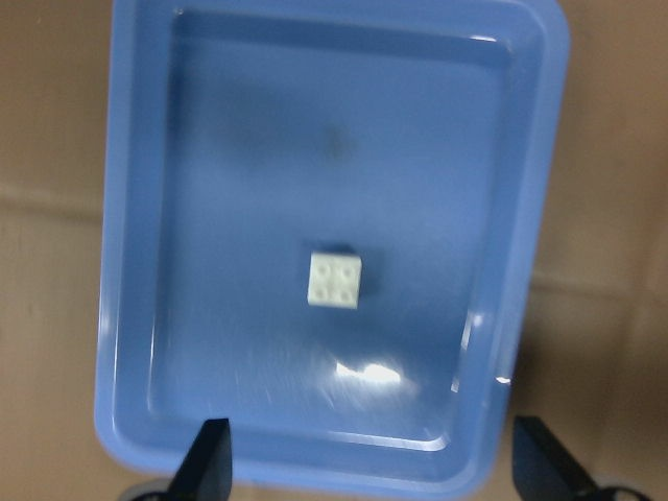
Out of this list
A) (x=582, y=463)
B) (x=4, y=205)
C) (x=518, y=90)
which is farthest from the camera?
(x=582, y=463)

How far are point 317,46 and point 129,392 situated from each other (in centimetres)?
26.2

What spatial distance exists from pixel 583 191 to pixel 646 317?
10.1cm

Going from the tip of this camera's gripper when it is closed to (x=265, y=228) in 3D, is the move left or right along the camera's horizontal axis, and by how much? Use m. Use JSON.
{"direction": "left", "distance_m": 0.061}

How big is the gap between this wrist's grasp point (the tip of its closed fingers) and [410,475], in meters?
0.195

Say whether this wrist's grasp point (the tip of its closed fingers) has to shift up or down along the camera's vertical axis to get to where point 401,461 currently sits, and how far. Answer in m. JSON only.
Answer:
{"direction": "down", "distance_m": 0.088}

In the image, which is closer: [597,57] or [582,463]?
[597,57]

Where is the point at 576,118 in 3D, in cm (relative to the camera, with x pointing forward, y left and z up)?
(31.8, -15.8, 8.8)

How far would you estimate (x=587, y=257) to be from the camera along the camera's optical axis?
1.089 ft

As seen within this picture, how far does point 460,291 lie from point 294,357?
0.412 feet

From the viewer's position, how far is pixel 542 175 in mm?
297

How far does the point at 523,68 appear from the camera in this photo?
0.984 ft

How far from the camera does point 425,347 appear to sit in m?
0.342

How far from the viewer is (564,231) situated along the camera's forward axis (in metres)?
0.329

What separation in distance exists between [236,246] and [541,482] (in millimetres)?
249

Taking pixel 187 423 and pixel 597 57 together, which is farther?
pixel 187 423

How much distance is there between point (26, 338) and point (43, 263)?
0.057 m

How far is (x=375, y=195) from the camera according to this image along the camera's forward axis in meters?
0.327

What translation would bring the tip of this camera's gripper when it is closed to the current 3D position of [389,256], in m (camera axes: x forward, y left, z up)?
(0.173, -0.024, 0.055)

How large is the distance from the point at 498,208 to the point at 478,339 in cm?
9.0

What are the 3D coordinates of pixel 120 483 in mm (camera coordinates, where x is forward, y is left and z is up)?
(362, 162, -173)

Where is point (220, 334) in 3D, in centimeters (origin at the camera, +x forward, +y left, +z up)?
(34.2, 8.2, -5.8)

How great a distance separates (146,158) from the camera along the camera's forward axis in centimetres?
30.8

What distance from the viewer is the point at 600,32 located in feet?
1.015

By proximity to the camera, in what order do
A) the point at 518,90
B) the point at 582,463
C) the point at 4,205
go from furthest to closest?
the point at 582,463, the point at 4,205, the point at 518,90

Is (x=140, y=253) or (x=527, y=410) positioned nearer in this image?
(x=140, y=253)

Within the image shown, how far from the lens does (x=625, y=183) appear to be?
1.063 ft
